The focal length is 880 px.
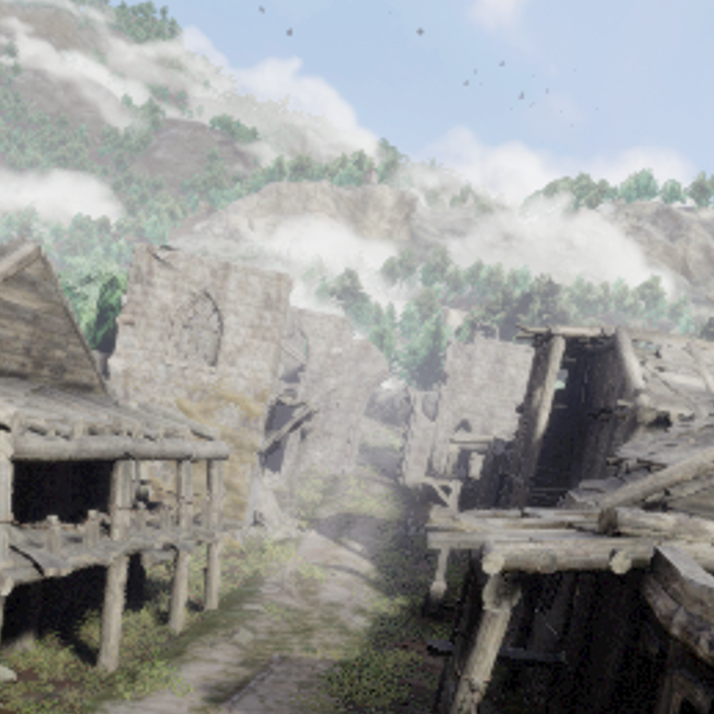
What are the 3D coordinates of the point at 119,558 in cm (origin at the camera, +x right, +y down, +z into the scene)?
(-502, 457, 2056)

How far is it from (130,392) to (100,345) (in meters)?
8.94

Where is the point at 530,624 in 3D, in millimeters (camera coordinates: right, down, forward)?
(4483, 6896, 21608)

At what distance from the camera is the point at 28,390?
21.0 metres

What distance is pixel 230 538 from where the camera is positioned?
120 feet

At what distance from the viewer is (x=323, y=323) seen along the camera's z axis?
61630 mm

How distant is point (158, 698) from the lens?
1810 centimetres

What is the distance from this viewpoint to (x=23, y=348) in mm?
21403

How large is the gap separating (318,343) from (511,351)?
43.3 ft

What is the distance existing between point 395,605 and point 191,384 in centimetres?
1248

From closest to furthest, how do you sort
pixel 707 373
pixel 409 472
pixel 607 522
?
pixel 607 522, pixel 707 373, pixel 409 472

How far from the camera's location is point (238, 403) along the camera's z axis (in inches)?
1457

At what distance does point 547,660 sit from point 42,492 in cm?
1194

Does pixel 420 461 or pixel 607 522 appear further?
pixel 420 461

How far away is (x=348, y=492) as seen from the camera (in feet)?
176

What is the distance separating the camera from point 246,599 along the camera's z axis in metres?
28.6

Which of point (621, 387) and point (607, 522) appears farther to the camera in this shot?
point (621, 387)

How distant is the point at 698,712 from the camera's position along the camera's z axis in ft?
29.6

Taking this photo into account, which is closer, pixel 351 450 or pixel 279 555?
pixel 279 555

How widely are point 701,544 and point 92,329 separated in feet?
124

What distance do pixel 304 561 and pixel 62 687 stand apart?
17.0 m

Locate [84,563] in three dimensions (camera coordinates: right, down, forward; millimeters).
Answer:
(-5223, 4236, 18644)

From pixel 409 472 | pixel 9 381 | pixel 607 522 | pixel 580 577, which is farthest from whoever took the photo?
pixel 409 472
